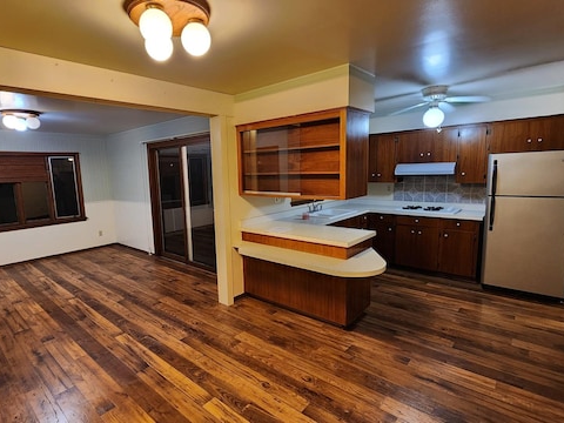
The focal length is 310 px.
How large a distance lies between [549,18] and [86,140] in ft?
21.8

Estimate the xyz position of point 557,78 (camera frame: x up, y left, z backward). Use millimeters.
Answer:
(1305, -2661, -3352)

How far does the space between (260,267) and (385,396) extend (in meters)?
1.80

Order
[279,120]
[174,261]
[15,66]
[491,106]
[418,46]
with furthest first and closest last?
1. [174,261]
2. [491,106]
3. [279,120]
4. [418,46]
5. [15,66]

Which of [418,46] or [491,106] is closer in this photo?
[418,46]

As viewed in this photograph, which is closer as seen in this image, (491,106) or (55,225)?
(491,106)

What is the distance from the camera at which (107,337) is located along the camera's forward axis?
2.83 metres

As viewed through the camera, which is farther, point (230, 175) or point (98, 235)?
point (98, 235)

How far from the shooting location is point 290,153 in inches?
127

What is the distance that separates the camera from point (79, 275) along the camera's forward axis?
14.7ft

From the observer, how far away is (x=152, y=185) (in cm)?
531

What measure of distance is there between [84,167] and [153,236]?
2.06 m

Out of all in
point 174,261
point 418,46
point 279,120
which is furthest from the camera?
point 174,261

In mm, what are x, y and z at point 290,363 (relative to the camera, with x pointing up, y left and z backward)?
(-1213, -55, -2503)

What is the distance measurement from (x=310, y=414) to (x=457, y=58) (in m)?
2.78

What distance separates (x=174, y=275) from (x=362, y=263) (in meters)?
2.93

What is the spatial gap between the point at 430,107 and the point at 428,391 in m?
3.07

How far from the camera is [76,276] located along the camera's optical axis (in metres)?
4.42

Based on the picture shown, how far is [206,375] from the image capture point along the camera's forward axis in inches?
92.1

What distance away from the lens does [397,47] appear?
224 centimetres

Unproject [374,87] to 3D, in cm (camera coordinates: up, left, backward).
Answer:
(120, -87, -312)

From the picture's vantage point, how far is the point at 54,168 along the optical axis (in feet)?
17.7

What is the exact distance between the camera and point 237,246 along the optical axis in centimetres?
355
